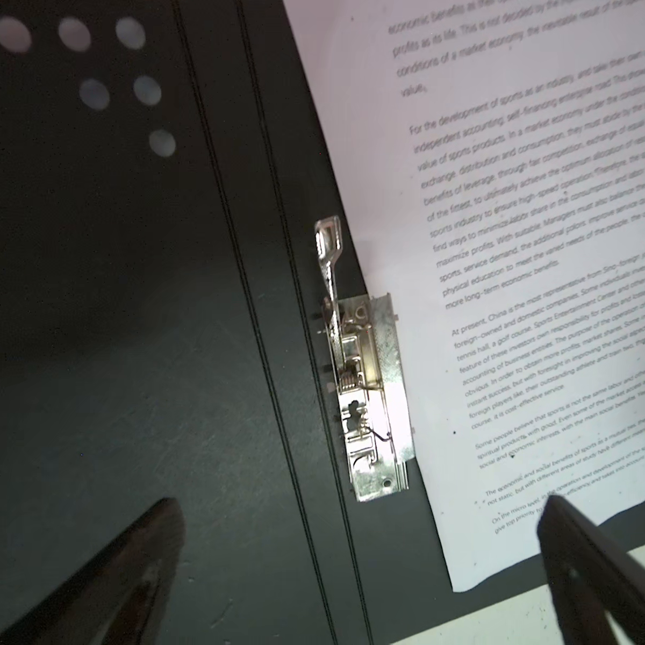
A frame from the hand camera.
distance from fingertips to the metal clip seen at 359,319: 3 inches
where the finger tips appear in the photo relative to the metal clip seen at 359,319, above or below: below
